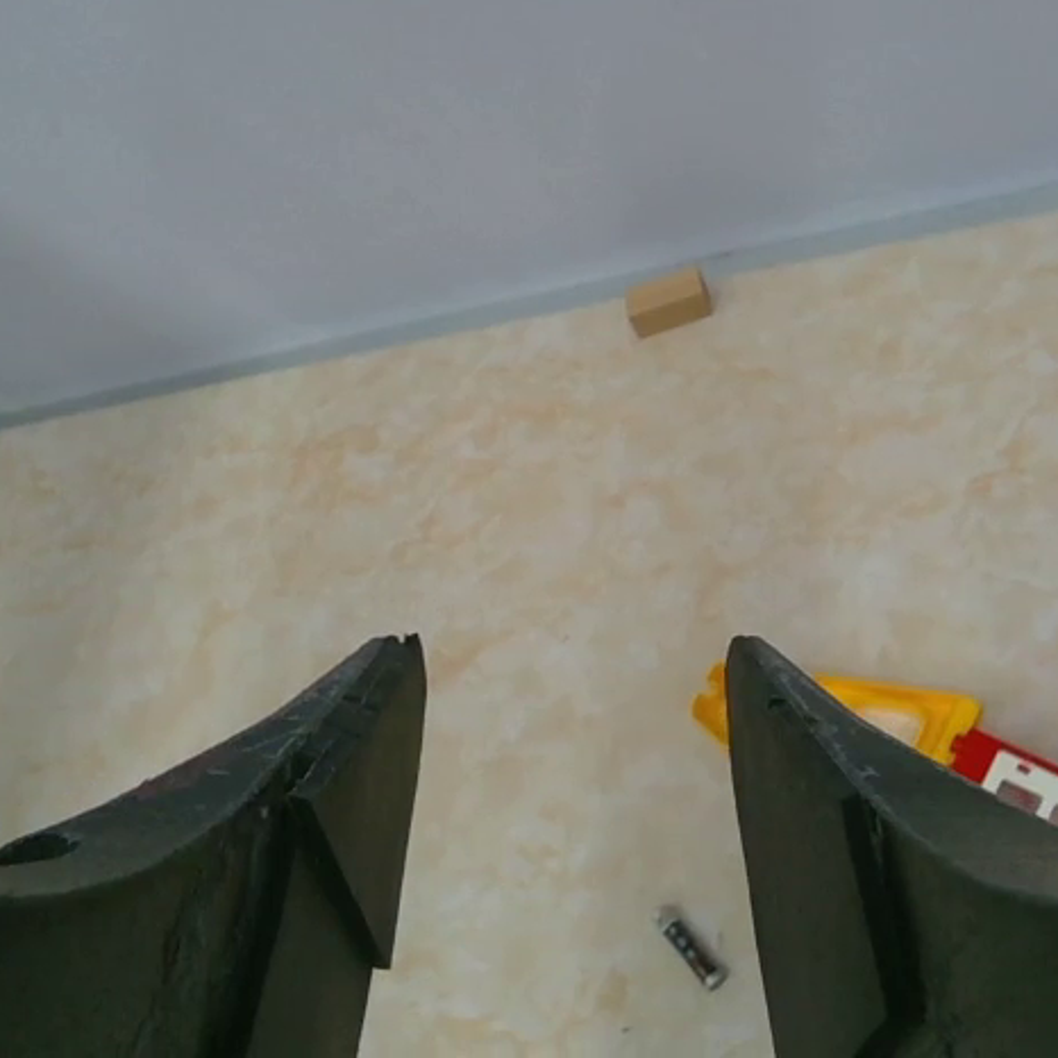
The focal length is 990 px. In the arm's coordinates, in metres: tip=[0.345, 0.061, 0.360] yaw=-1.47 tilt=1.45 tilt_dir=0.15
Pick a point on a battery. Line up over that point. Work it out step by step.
Battery: pixel (675, 931)
Where the gripper would land: (883, 972)
Offset right in the picture ≈ -0.091 m
Offset up in the picture ≈ 0.021 m
Picture right, in the arm's axes = (cos(yaw), sin(yaw)) = (cos(-1.47), sin(-1.47)) = (0.101, -0.995)
Picture up, in the arm's axes = (-sin(yaw), cos(yaw)) = (0.995, 0.101)
Move = offset right × picture right + offset up × picture up = -0.091 × (0.101, -0.995) + 0.021 × (0.995, 0.101) = (0.012, 0.093) m
Target = tip + move = (0.345, 0.061) + (0.012, 0.093) = (0.357, 0.154) m
Length of the move = √(0.012² + 0.093²) = 0.094 m
Lined up already (within 0.02 m)? 0.094 ≥ 0.02, so no
